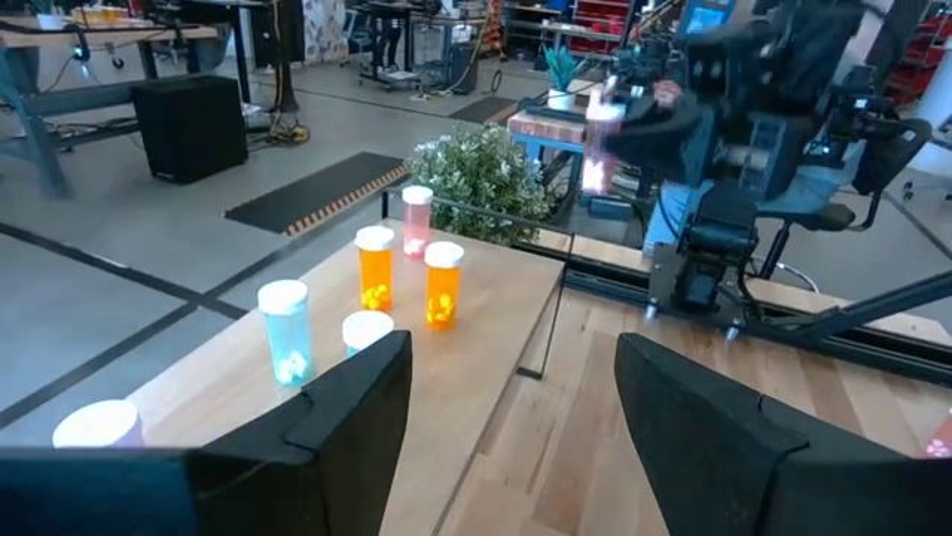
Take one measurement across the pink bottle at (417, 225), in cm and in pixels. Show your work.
Actual size ≈ 6.7 cm
Edges: (417, 186), (417, 258)
Apparent size = 258 - 186 = 72 px
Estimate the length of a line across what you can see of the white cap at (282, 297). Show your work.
Actual size ≈ 2.7 cm
Edges: (258, 297), (305, 297)
Apparent size = 305 - 258 = 47 px
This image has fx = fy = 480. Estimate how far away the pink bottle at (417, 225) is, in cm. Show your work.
Distance = focal length · actual size / apparent size = 480 · 6.7 / 72 = 44.7 cm
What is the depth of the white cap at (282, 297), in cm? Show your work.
Distance = focal length · actual size / apparent size = 480 · 2.7 / 47 = 27.6 cm
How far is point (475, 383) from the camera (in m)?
0.314
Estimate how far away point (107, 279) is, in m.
2.059
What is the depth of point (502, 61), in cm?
591.4
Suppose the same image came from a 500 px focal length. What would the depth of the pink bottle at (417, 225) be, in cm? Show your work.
Distance = focal length · actual size / apparent size = 500 · 6.7 / 72 = 46.5 cm
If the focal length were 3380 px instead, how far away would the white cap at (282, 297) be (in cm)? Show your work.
Distance = focal length · actual size / apparent size = 3380 · 2.7 / 47 = 194.2 cm
